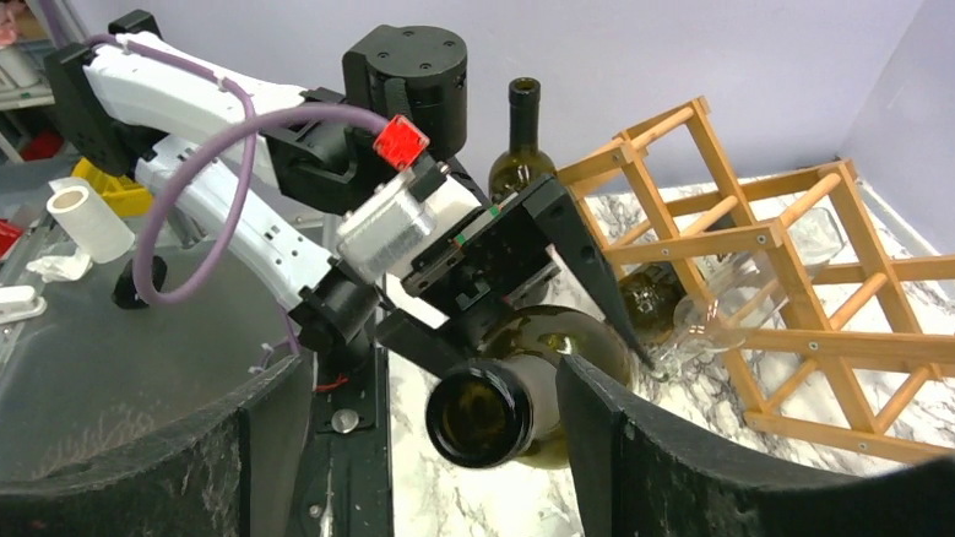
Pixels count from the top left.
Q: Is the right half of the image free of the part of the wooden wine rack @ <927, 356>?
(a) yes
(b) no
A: (b) no
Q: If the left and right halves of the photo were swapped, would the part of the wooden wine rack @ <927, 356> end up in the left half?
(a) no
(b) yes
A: (b) yes
